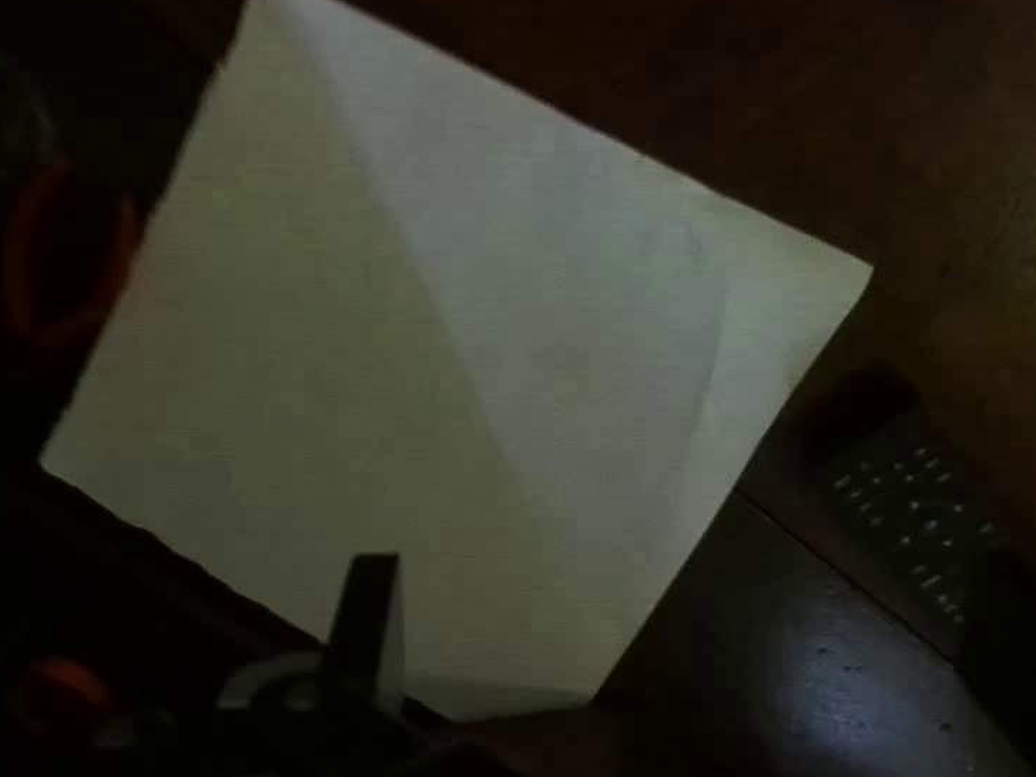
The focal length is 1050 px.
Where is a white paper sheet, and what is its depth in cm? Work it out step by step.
Pixel: (463, 340)
Edges: (146, 234), (711, 516)
Span in the image = sqrt((711 - 146)**2 + (516 - 234)**2) = 631 px
True span ~ 26.8 cm
Distance from the camera = focal length * true span / span in the image = 1050 * 26.8 / 631 = 44.6 cm
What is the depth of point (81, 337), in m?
0.453
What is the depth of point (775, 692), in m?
0.512
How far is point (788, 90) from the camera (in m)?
0.376
